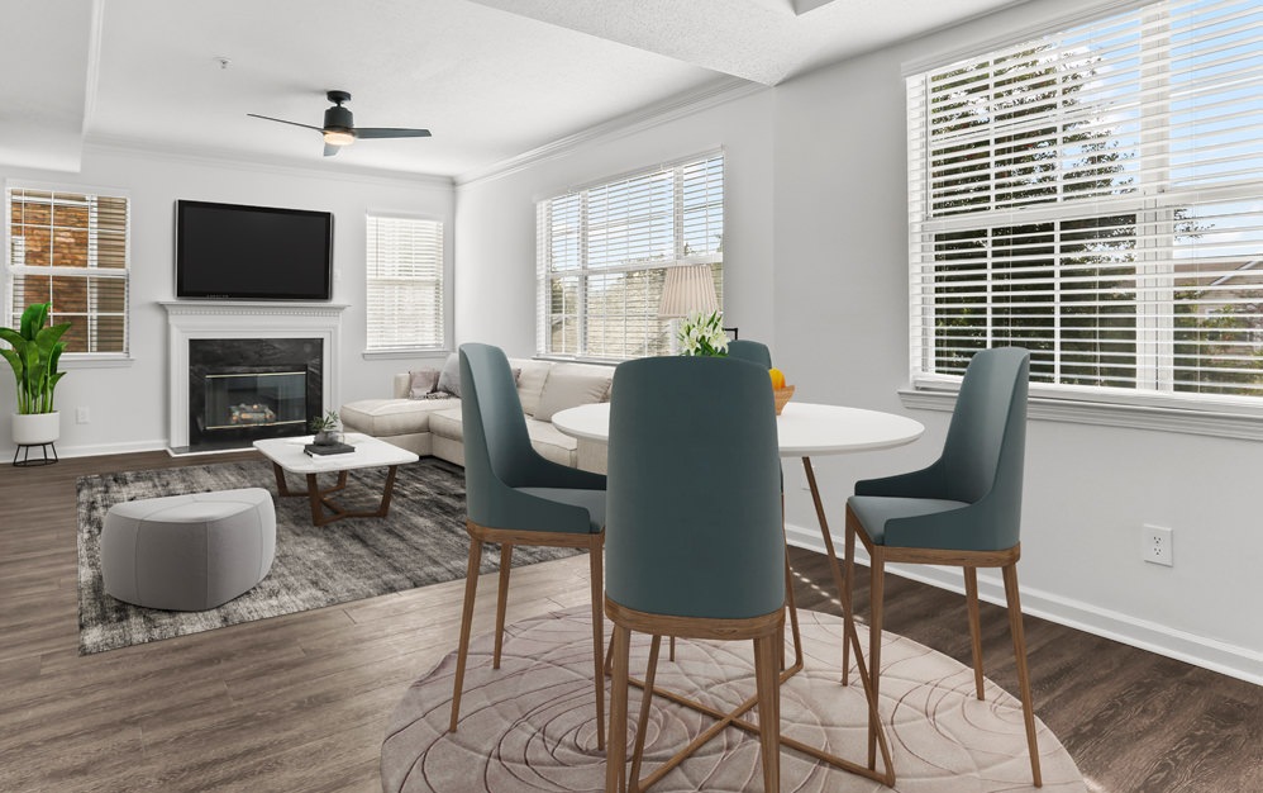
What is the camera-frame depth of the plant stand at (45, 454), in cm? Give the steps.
Opposite edges: (12, 461), (58, 457)
Actual size across the view ≈ 36.4 cm
Apparent size = √((58 - 12)² + (461 - 457)²) = 46 px
Focal length ≈ 760 px
Distance = focal length × actual size / apparent size = 760 × 36.4 / 46 = 601.4 cm
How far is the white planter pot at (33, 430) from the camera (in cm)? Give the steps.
Opposite edges: (11, 428), (60, 428)
Actual size across the view ≈ 36.6 cm
Apparent size = 60 - 11 = 49 px
Distance = focal length × actual size / apparent size = 760 × 36.6 / 49 = 567.7 cm
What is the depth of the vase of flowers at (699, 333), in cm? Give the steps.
Opposite edges: (677, 339), (729, 339)
Actual size across the view ≈ 14.9 cm
Apparent size = 729 - 677 = 52 px
Distance = focal length × actual size / apparent size = 760 × 14.9 / 52 = 217.8 cm
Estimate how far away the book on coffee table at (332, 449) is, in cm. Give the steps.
Opposite edges: (303, 450), (355, 449)
Actual size across the view ≈ 30.0 cm
Apparent size = √((355 - 303)² + (450 - 449)²) = 52 px
Distance = focal length × actual size / apparent size = 760 × 30.0 / 52 = 438.5 cm
